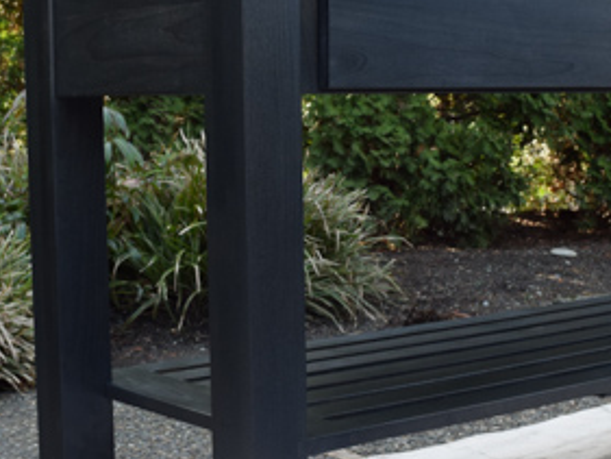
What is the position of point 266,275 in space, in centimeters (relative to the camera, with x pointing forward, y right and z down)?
(169, -5, 6)

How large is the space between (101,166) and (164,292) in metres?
2.04

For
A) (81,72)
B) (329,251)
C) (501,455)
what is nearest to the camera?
(81,72)

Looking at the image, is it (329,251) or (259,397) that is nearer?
(259,397)

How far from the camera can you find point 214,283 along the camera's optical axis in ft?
5.71

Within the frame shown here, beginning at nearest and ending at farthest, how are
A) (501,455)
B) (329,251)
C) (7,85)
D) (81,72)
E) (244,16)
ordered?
(244,16)
(81,72)
(501,455)
(329,251)
(7,85)

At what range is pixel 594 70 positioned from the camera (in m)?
1.98

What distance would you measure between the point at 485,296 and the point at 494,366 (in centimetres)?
264

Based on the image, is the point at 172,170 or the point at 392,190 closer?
the point at 172,170

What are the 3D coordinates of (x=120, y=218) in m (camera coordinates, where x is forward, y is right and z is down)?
(4.43, -0.66, -0.04)

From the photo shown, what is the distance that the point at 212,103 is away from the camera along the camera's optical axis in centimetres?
169

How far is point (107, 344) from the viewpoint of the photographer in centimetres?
216

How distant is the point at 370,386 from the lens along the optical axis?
6.73 feet

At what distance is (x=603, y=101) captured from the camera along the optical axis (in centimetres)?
615

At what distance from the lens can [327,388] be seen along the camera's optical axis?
6.80 ft

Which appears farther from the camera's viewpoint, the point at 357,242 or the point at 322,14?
the point at 357,242

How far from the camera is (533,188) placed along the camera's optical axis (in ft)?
20.8

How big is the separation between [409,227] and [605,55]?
3.78 meters

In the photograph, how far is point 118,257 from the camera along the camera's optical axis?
4.26m

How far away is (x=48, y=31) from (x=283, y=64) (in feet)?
1.92

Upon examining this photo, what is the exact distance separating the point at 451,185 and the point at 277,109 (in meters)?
4.06

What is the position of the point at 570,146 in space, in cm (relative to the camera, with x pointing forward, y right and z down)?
(629, 142, -44)

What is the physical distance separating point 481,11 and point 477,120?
13.3 ft
